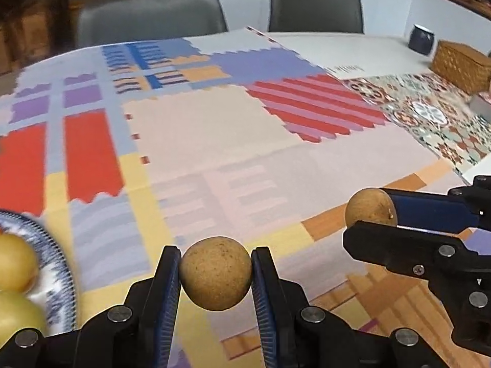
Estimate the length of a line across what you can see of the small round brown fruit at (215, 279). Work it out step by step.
True size: about 2.8 cm
Opposite edges: (215, 236), (215, 311)
Size in the image = 311 - 236 = 75 px
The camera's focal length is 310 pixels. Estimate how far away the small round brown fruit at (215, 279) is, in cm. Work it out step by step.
Depth = focal length * true size / size in the image = 310 * 2.8 / 75 = 11.6 cm
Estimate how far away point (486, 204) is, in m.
0.116
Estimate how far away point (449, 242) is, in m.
0.096
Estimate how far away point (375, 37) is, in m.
0.872
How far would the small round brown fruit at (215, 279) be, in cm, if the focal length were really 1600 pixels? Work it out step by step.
Depth = focal length * true size / size in the image = 1600 * 2.8 / 75 = 59.7 cm
